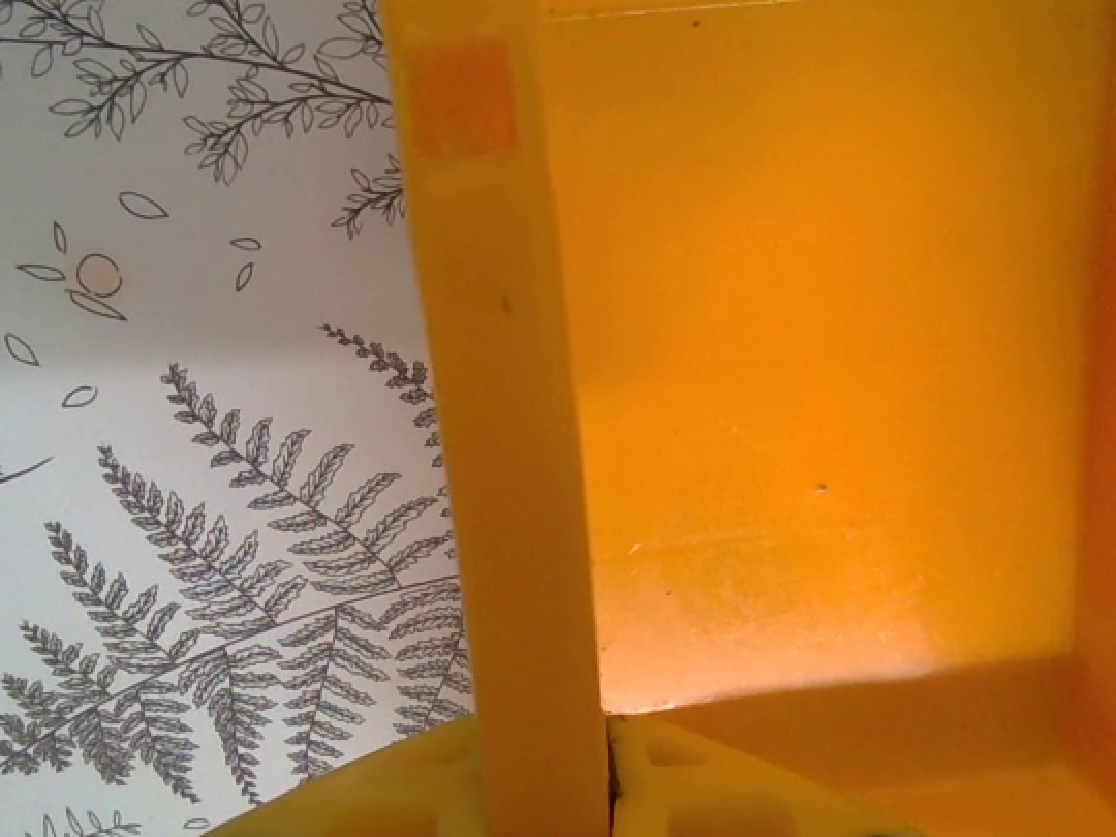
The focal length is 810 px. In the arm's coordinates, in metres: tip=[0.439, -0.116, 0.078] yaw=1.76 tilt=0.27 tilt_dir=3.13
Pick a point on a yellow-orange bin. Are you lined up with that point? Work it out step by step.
Yellow-orange bin: at (517, 418)
Going straight down, the gripper lands at: (535, 586)
Offset right in the picture: about -0.004 m
Offset up in the picture: about 0.044 m
Picture right, in the arm's axes = (cos(yaw), sin(yaw)) = (cos(1.76), sin(1.76)) = (-0.188, 0.982)
Picture up, in the arm's axes = (-sin(yaw), cos(yaw)) = (-0.982, -0.188)
Move = offset right * picture right + offset up * picture up = -0.004 * (-0.188, 0.982) + 0.044 * (-0.982, -0.188) = (-0.042, -0.012) m
Goal = tip + move = (0.439, -0.116) + (-0.042, -0.012) = (0.397, -0.128) m
Length of the move = sqrt((-0.042)^2 + (-0.012)^2) = 0.044 m
Lined up (within 0.02 m)? 0.044 >= 0.02, so no
